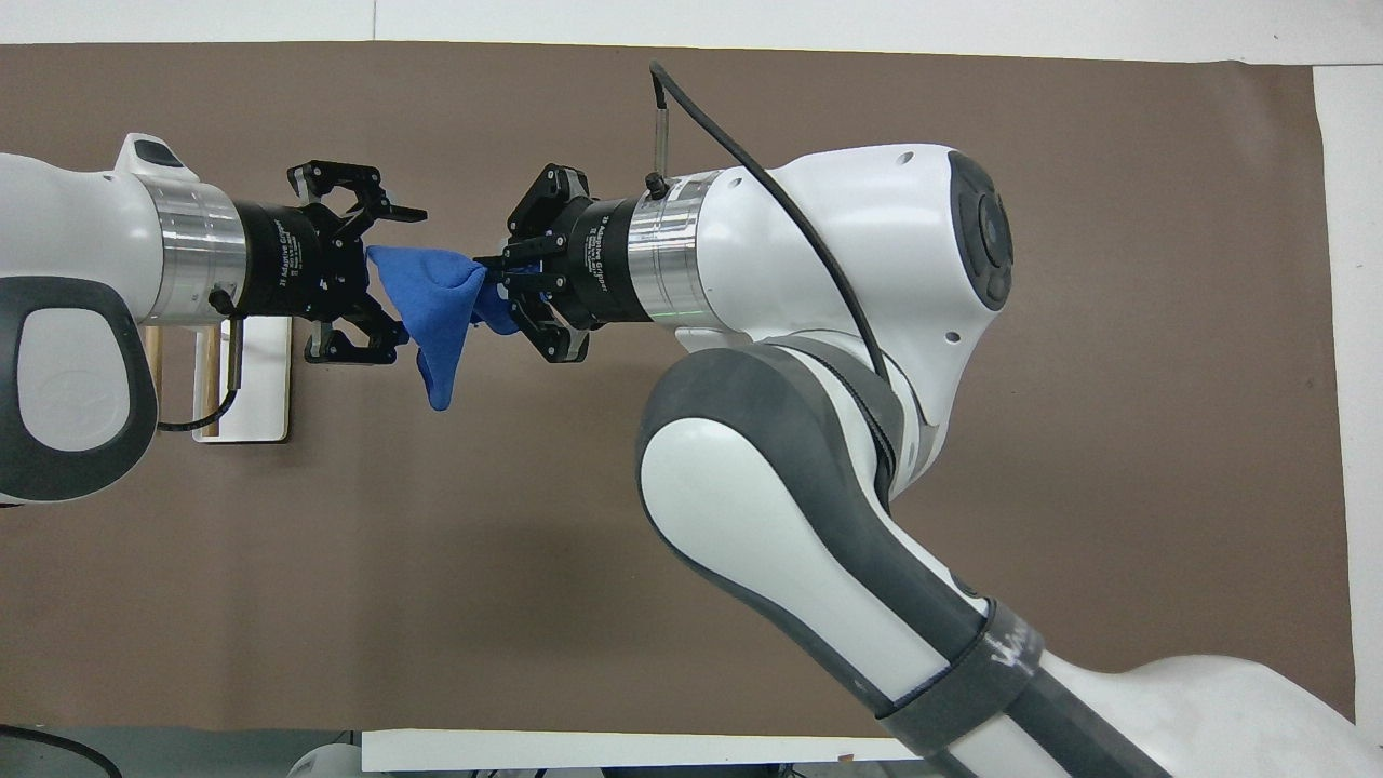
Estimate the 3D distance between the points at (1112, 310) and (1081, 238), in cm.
9.3
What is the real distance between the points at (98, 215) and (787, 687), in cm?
73.6
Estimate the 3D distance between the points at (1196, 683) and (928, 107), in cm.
75.9
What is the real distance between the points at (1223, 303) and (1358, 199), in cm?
21.7
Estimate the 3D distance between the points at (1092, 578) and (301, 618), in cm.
89.2
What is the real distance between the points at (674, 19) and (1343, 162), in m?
0.817
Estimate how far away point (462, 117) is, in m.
0.883
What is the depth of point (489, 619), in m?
0.834
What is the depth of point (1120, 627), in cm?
83.4
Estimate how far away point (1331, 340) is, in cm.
85.5
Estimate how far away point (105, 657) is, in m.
0.816
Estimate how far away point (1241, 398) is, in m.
0.847
